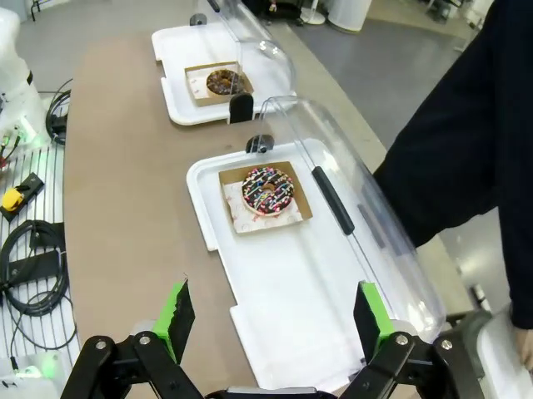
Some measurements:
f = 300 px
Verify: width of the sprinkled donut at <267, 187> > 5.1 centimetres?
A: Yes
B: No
A
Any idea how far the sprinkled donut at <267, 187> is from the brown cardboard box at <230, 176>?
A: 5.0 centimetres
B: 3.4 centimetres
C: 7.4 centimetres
C
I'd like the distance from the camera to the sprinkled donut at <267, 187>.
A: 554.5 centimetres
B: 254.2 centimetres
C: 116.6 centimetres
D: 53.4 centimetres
D
